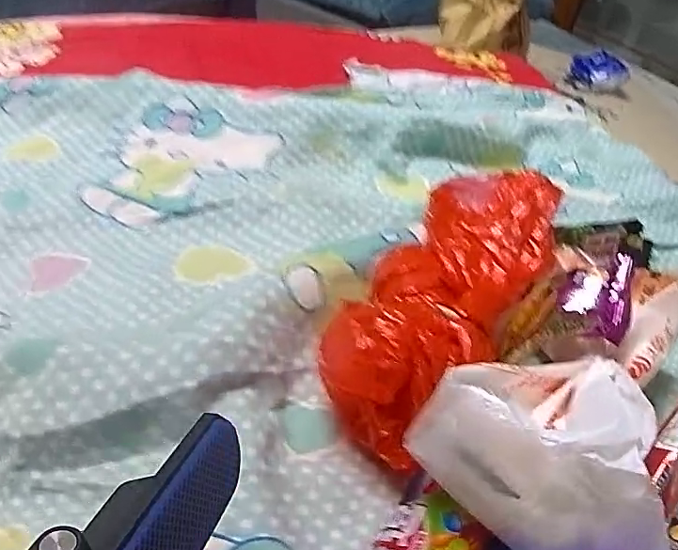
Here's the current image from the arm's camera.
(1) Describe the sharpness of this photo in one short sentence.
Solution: The photo is somewhat blurry, with soft edges and smeared detail.
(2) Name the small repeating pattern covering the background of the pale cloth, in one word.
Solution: Dots
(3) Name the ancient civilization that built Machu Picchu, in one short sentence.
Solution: Machu Picchu was built by the Inca.
(4) Depth reading at the cartoon-print cloth at 9,209?
Solution: ~10.5 inches
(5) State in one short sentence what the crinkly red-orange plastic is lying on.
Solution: It is lying on a pale blue-green cloth with cartoon prints.
(6) Find the depth of the orange plastic bag at 442,293.
Solution: ~8.2 inches
(7) Is the white plastic bag at 557,463 nearer than 2.6 inches to the camera or not? True or false?
Solution: False
